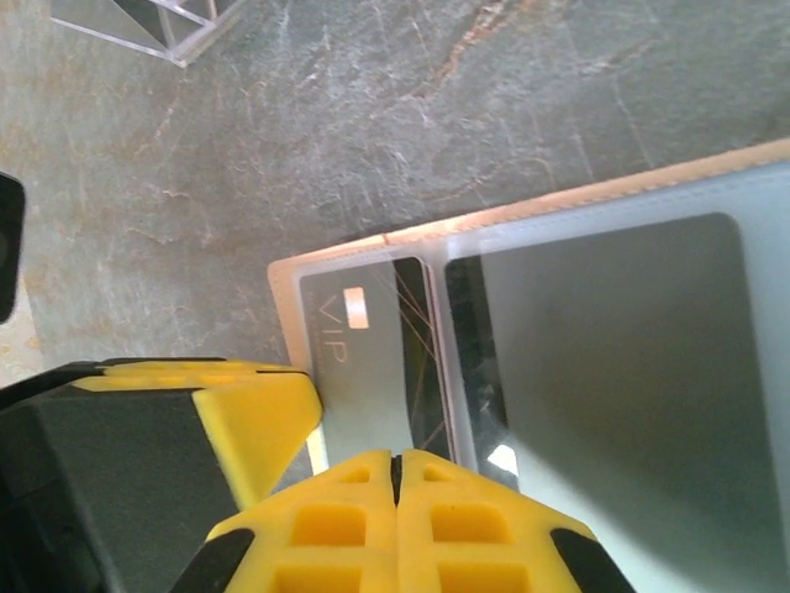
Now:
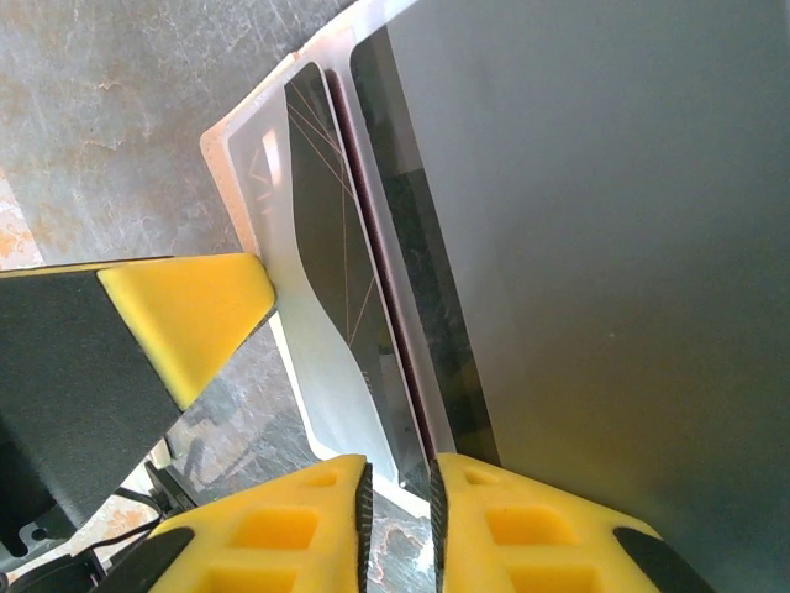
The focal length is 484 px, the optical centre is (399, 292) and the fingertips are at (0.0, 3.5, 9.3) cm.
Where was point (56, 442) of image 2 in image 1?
[130, 546]
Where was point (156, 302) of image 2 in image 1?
[235, 420]
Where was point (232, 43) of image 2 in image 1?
[318, 204]
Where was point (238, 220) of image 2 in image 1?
[293, 338]
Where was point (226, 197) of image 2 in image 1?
[283, 315]
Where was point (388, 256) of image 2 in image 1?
[454, 409]
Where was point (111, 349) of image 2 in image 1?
[192, 461]
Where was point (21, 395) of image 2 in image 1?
[106, 500]
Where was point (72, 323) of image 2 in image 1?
[163, 436]
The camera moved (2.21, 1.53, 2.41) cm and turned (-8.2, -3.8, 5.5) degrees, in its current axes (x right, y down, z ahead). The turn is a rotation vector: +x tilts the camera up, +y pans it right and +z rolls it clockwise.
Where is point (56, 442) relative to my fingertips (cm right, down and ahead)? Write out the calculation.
Match in image 1: (130, 546)
Lens distortion: small
Without the rotation = (130, 546) rotated by (8.2, 3.8, -5.5) degrees = (205, 477)
Parallax in x = 205 - 56 = 149 px
Pixels from centre = 205 - 399 = -194 px
Depth = (focal length * move right - pixels from centre * move ahead) / parallax = (484 * 2.21 - (-194) * 2.41) / 149 = (1069.64 - (-467.54)) / 149 = 1537.18 / 149 = 10.3 cm
Right of the camera = (x - centre x) * depth / focal length = (56 - 399) * 10.3 / 484 = -7.3 cm
Down from the camera = (y - centre y) * depth / focal length = (442 - 292) * 10.3 / 484 = 3.2 cm
From the fingertips = (right, down, depth) - fingertips = (-7.3, 3.2, 10.3) - (0.0, 3.5, 9.3) = (-7.3, -0.3, 1.0) cm
Between the fingers? no
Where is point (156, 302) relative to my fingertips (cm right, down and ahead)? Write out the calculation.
Match in image 1: (235, 420)
Lens distortion: small
Without the rotation = (235, 420) rotated by (8.2, 3.8, -5.5) degrees = (283, 359)
Parallax in x = 283 - 156 = 127 px
Pixels from centre = 283 - 399 = -116 px
Depth = (focal length * move right - pixels from centre * move ahead) / parallax = (484 * 2.21 - (-116) * 2.41) / 127 = (1069.64 - (-279.56)) / 127 = 1349.2 / 127 = 10.6 cm
Right of the camera = (x - centre x) * depth / focal length = (156 - 399) * 10.6 / 484 = -5.3 cm
Down from the camera = (y - centre y) * depth / focal length = (302 - 292) * 10.6 / 484 = 0.2 cm
From the fingertips = (right, down, depth) - fingertips = (-5.3, 0.2, 10.6) - (0.0, 3.5, 9.3) = (-5.3, -3.3, 1.3) cm
Between the fingers? no
